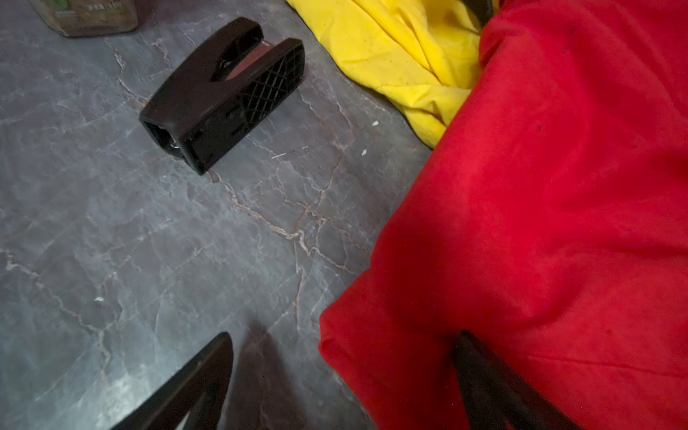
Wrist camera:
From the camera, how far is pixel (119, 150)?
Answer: ~0.135 metres
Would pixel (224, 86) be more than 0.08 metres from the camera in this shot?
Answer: yes
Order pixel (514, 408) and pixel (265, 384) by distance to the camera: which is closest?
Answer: pixel (514, 408)
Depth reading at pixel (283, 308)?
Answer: ~0.117 metres
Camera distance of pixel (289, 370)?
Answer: ~0.107 metres
